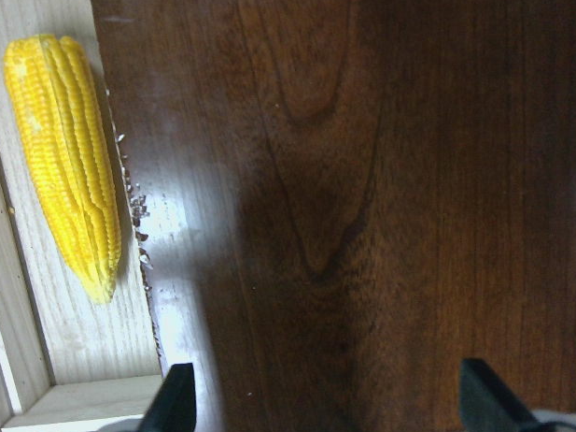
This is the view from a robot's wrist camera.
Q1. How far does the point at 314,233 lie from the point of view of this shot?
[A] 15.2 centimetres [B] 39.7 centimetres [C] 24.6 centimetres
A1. C

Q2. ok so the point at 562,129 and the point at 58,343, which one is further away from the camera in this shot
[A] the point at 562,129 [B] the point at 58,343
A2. B

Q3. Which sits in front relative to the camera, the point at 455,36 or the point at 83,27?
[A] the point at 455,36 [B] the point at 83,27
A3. A

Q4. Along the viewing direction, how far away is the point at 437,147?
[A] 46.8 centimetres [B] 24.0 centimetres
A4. B

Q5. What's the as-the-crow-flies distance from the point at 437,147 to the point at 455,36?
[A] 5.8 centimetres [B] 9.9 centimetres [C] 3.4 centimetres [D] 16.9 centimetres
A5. A

